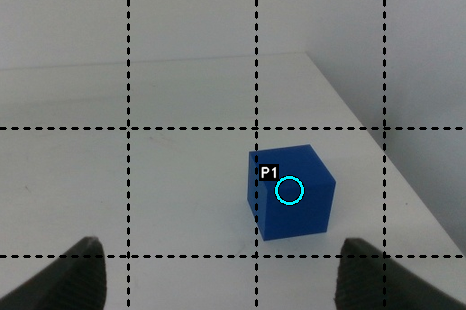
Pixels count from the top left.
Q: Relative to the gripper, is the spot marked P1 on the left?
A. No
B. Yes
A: A. No
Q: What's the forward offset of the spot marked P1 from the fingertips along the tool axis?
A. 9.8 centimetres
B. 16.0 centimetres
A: B. 16.0 centimetres
